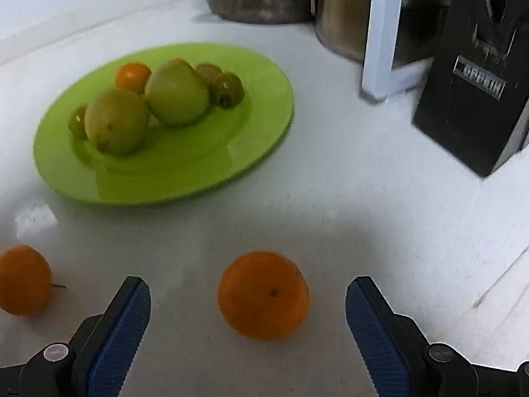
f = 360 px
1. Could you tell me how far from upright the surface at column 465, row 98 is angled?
7 deg
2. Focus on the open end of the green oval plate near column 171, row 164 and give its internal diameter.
19.9 cm
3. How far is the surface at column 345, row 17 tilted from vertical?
5 deg
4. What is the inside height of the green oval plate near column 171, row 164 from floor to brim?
1.5 cm
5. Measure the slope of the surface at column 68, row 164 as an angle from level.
16 deg
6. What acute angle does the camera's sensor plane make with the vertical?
49 deg
